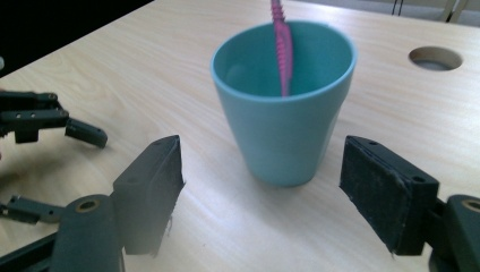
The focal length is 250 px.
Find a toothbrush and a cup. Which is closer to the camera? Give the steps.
Toothbrush: pixel (281, 51), depth ≈ 18.0 cm
Cup: pixel (283, 113), depth ≈ 12.7 cm
Comparison: 12.7 < 18.0
Answer: cup
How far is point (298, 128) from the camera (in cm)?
13.5
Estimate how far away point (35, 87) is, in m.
0.384
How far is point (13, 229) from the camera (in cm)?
21.5
